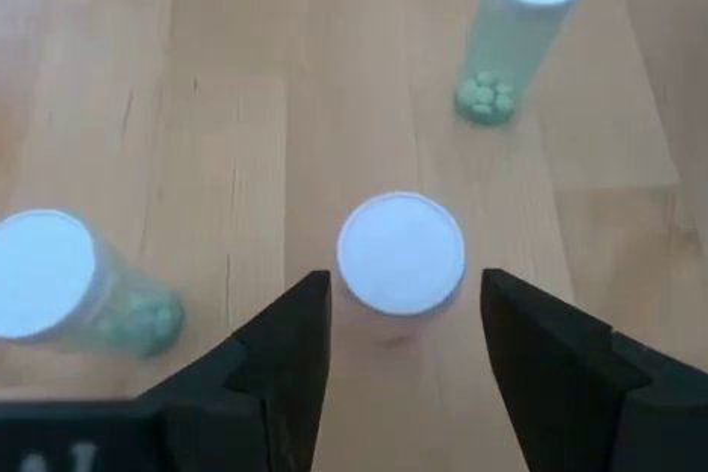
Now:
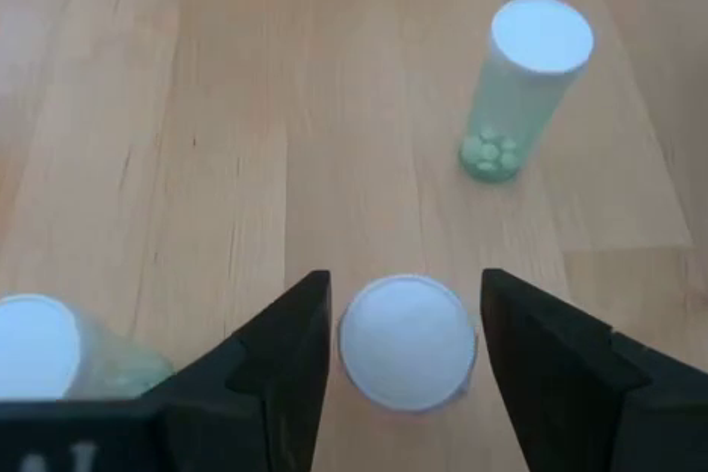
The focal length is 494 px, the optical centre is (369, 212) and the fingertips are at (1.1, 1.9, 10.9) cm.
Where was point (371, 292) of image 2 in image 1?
[365, 210]
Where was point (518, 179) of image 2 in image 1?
[512, 121]
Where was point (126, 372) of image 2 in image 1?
[137, 293]
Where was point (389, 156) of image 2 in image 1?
[386, 100]
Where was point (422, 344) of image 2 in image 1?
[415, 256]
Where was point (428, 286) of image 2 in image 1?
[423, 203]
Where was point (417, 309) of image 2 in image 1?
[410, 225]
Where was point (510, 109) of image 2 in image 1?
[506, 48]
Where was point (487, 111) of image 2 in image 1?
[483, 51]
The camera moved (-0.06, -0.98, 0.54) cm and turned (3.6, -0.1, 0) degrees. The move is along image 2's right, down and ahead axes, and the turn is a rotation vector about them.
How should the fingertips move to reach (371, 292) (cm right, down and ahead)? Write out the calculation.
Same point in image 1: (365, 210)
Lens distortion: small
With the camera's turn undone = (365, 210) rotated by (-3.6, 0.1, 0) degrees = (366, 241)
Parallax in y = 241 − 292 = -51 px
Pixels from centre = 241 − 212 = 29 px
Depth = (focal length × move down − pixels from centre × move ahead) ÷ parallax = (494 × (-0.98) − 29 × 0.54) ÷ (-51) = (-484.12 − 15.66) ÷ (-51) = -499.78 ÷ (-51) = 9.8 cm
Right of the camera = (x − centre x) × depth ÷ focal length = (371 − 369) × 9.8 ÷ 494 = 0.0 cm
Down from the camera = (y − centre y) × depth ÷ focal length = (292 − 212) × 9.8 ÷ 494 = 1.6 cm
From the fingertips = (right, down, depth) − fingertips = (0.0, 1.6, 9.8) − (1.1, 1.9, 10.9) = (-1.1, -0.3, -1.1) cm
Between the fingers? yes
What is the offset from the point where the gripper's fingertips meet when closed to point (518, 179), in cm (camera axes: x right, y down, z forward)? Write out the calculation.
Same point in image 1: (512, 121)
Lens distortion: small
With the camera's turn undone = (512, 121) rotated by (-3.6, 0.1, 0) degrees = (512, 153)
Parallax in y = 153 − 179 = -26 px
Pixels from centre = 153 − 212 = -59 px
Depth = (focal length × move down − pixels from centre × move ahead) ÷ parallax = (494 × (-0.98) − (-59) × 0.54) ÷ (-26) = (-484.12 − (-31.86)) ÷ (-26) = -452.26 ÷ (-26) = 17.4 cm
Right of the camera = (x − centre x) × depth ÷ focal length = (518 − 369) × 17.4 ÷ 494 = 5.2 cm
Down from the camera = (y − centre y) × depth ÷ focal length = (179 − 212) × 17.4 ÷ 494 = -1.2 cm
From the fingertips = (right, down, depth) − fingertips = (5.2, -1.2, 17.4) − (1.1, 1.9, 10.9) = (4.1, -3.1, 6.5) cm
Between the fingers? no
